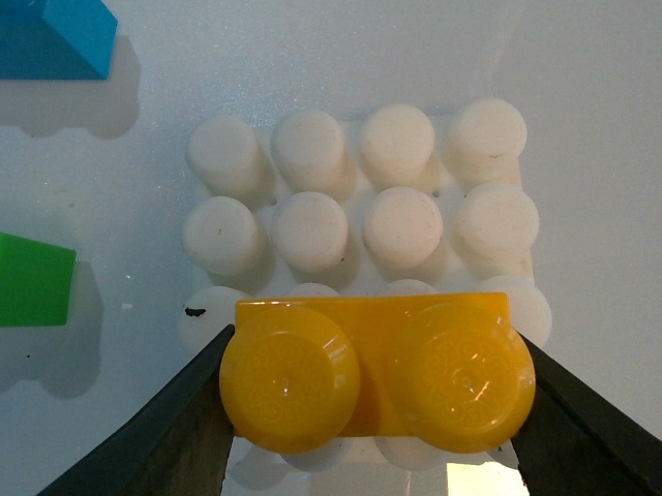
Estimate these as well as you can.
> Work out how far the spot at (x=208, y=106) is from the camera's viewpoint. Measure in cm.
Roughly 18.2 centimeters.
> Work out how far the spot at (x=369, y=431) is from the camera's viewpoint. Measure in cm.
Roughly 8.5 centimeters.
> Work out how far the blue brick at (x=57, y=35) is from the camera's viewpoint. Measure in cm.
Roughly 15.8 centimeters.
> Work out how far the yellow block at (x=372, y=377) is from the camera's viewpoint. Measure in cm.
Roughly 8.5 centimeters.
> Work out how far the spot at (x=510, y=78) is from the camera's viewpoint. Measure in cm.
Roughly 17.4 centimeters.
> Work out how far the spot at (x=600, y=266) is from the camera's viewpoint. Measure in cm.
Roughly 15.6 centimeters.
